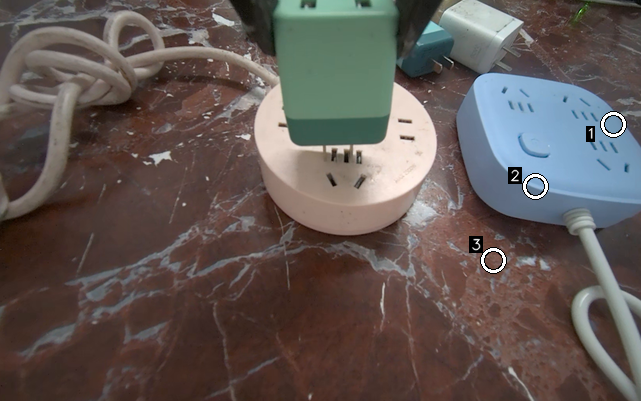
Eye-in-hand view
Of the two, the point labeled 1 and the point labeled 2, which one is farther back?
point labeled 1
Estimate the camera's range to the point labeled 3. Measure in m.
0.137
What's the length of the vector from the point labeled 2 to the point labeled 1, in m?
0.089
